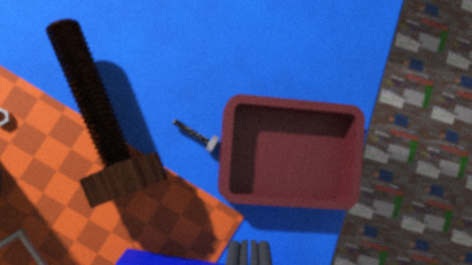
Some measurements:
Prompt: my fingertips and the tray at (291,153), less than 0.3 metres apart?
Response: Yes.

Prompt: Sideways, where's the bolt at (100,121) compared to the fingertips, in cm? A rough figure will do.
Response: Left 9 centimetres.

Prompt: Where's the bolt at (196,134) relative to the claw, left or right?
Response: Left.

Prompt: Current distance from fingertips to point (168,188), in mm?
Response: 130 millimetres.

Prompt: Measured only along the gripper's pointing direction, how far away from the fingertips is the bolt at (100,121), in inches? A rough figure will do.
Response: 3 inches.

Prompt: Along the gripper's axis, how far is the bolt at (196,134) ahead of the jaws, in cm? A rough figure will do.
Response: 12 centimetres.

